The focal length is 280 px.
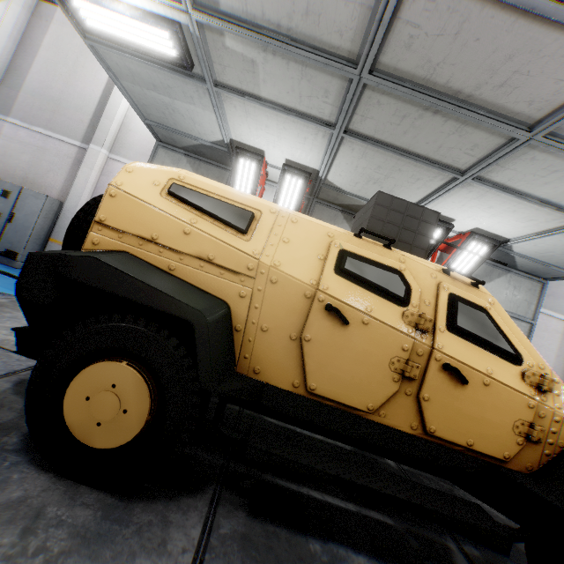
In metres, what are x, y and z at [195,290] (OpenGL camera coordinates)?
(-0.58, -0.06, -1.90)

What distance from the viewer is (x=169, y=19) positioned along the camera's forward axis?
3.31m

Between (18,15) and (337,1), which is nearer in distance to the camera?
(337,1)

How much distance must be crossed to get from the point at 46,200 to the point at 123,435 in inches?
361

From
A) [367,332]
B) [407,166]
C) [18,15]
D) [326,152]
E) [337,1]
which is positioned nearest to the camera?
[367,332]

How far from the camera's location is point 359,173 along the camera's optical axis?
514cm

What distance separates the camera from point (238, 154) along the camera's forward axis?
571 cm

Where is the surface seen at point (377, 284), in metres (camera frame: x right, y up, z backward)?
(0.69, -0.02, -2.03)

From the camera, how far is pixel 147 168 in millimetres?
2082

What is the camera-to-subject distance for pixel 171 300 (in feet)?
5.35

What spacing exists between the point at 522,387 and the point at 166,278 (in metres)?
2.56

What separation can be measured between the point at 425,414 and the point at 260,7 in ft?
12.9

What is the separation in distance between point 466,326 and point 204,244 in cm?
197

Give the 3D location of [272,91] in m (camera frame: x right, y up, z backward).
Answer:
(-0.13, 2.62, -3.88)

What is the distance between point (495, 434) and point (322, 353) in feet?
4.31

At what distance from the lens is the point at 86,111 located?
8766 millimetres

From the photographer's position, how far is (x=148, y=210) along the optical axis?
77.8 inches

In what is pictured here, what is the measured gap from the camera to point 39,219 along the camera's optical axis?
26.1ft

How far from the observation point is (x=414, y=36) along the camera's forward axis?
8.45 ft

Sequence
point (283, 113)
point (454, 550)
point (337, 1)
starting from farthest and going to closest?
point (283, 113) > point (337, 1) > point (454, 550)

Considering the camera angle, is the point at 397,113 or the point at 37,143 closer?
the point at 397,113

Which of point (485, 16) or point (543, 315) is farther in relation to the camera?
point (543, 315)

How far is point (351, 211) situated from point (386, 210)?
430 centimetres
